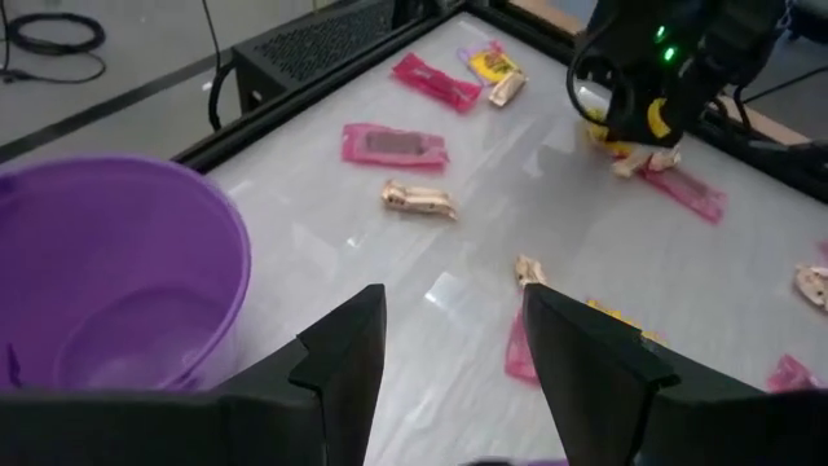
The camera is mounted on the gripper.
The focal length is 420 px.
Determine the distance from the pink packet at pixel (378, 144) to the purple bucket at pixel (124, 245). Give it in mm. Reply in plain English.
A straight line from the pink packet at pixel (378, 144) to the purple bucket at pixel (124, 245) would be 251 millimetres long.
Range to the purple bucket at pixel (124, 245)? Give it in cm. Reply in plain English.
The purple bucket at pixel (124, 245) lies at roughly 26.5 centimetres from the camera.
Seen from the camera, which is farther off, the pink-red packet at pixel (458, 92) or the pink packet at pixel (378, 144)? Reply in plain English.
Depth comparison of the pink-red packet at pixel (458, 92) and the pink packet at pixel (378, 144): the farther is the pink-red packet.
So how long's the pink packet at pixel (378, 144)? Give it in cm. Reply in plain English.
Lengthwise, the pink packet at pixel (378, 144) comes in at around 11.1 centimetres.
